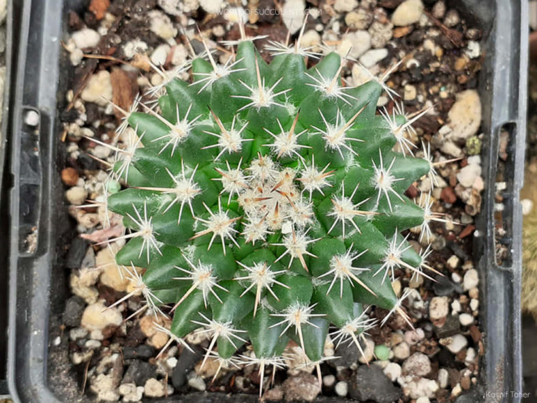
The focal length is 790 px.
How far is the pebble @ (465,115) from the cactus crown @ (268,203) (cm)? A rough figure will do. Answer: 6 centimetres
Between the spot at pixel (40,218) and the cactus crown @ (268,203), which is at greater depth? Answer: The spot at pixel (40,218)
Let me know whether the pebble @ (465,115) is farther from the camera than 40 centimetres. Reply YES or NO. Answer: NO
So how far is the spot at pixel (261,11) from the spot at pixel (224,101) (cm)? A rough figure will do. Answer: 5 centimetres
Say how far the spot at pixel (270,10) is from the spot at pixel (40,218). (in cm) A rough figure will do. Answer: 6 centimetres
